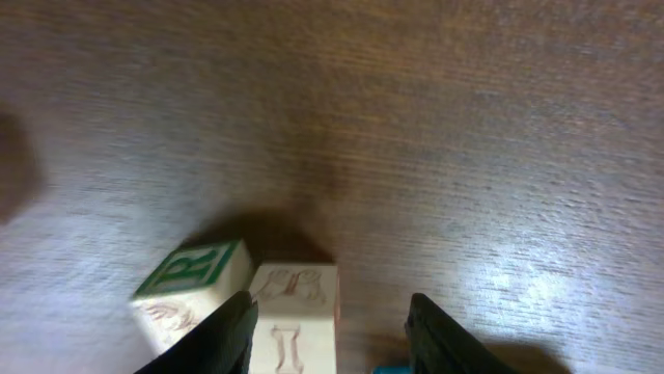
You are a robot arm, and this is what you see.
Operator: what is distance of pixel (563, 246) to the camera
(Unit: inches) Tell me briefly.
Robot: The depth is 4.9in.
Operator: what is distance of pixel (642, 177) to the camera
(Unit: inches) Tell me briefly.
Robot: The depth is 4.4in.
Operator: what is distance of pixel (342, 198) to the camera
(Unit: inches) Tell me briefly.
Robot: The depth is 4.8in.
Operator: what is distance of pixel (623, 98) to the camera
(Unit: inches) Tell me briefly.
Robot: The depth is 4.1in.
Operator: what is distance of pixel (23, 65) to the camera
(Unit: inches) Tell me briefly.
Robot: The depth is 4.4in.
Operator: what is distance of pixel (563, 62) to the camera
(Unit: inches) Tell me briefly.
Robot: The depth is 4.0in.
